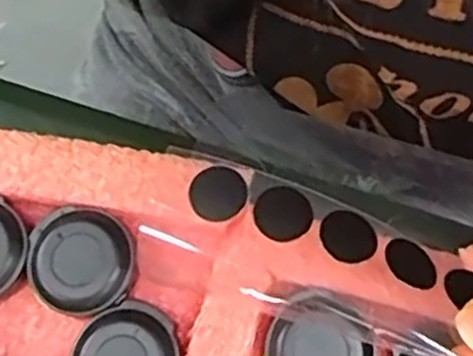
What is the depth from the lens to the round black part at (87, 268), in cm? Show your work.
Edges: (80, 207), (80, 316)
Real size across the line of sight ≈ 3.1 cm
Apparent size = 316 - 207 = 109 px
Focal length ≈ 750 px
Distance = focal length × real size / apparent size = 750 × 3.1 / 109 = 21.3 cm
